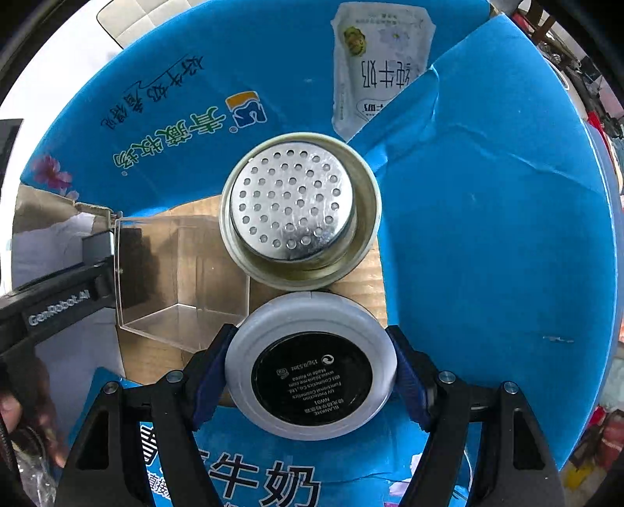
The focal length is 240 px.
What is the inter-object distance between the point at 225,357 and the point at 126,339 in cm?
14.6

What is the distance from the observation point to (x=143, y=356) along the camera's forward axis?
0.526 feet

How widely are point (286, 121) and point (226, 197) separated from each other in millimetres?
53

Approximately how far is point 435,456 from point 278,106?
14.4cm

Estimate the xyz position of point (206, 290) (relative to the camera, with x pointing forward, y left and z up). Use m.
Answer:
(0.150, 0.068, -0.015)

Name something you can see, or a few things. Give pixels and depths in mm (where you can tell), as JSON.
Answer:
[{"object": "clear plastic box", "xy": [179, 273]}, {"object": "round white cosmetic case", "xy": [312, 335], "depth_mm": 91}, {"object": "white milk pouch", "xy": [382, 62]}, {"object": "round metal strainer", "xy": [298, 211], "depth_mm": 81}]

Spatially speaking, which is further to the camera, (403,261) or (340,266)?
(403,261)

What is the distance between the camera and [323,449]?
0.358 ft

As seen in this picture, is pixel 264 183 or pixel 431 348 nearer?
pixel 264 183

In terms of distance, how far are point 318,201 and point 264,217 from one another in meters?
0.02

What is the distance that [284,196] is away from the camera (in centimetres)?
8.2

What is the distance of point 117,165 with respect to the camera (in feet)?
0.36

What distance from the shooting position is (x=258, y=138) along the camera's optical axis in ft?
0.38

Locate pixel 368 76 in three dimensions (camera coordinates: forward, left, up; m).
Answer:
(0.078, -0.026, 0.082)

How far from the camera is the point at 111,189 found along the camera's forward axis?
131 millimetres

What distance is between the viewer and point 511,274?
0.06 meters

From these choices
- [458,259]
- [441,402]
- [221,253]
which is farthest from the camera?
[221,253]

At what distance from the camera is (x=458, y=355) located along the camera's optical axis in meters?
0.09
